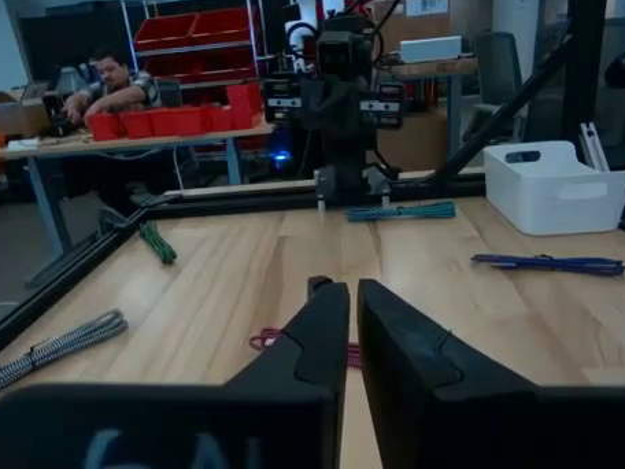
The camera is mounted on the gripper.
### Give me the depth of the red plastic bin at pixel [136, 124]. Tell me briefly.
Depth: 231.2 cm.

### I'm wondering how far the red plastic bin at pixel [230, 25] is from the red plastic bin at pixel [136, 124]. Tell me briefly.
The distance is about 179.6 cm.

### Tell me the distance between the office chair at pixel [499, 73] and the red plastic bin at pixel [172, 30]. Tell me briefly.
It comes to 266.3 cm.

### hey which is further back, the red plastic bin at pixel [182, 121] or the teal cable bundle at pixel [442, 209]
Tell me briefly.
The red plastic bin sits farther back.

